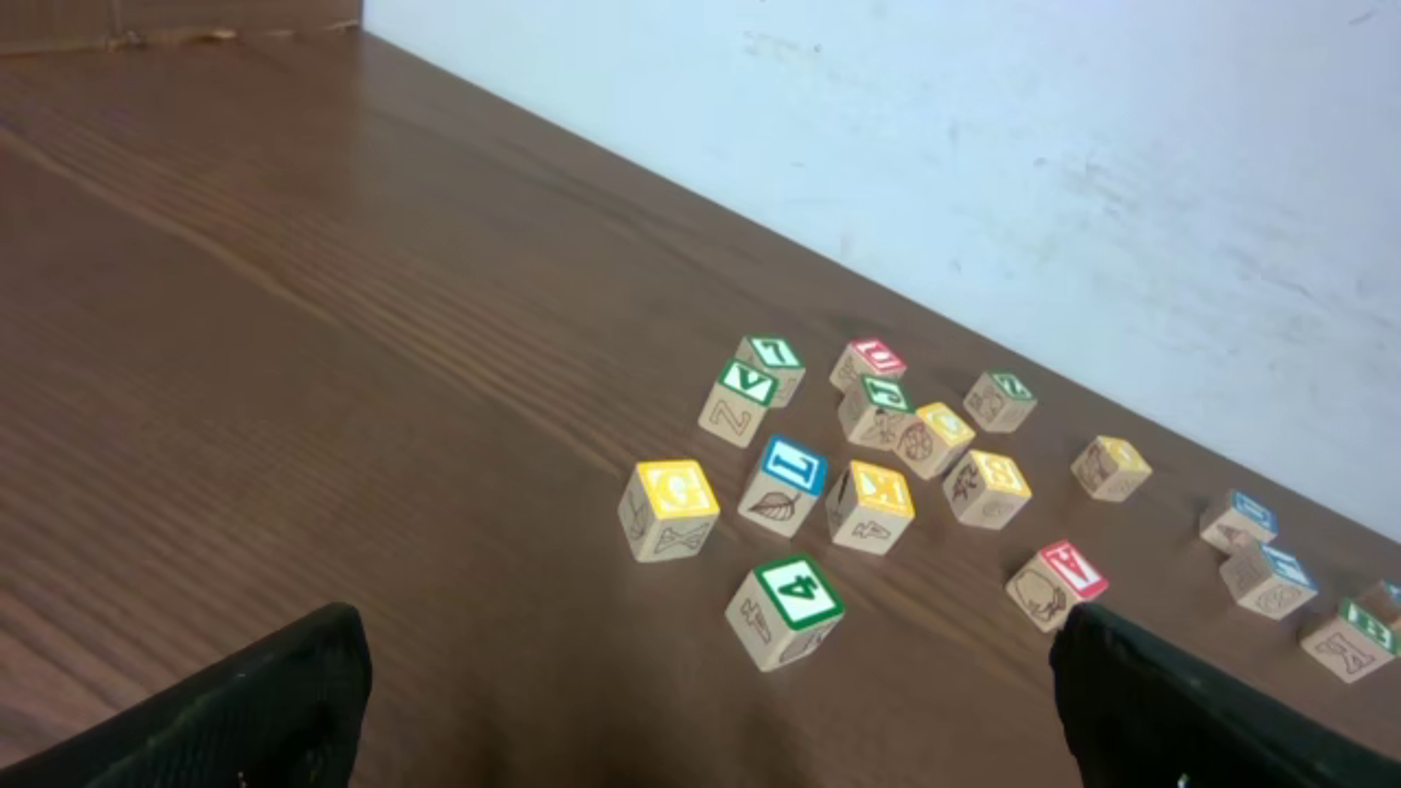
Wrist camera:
breadth of the pale-yellow-topped wooden cube @ (986, 484)	2in.
viewer distance to the pale-yellow-topped wooden cube @ (986, 484)	15in.
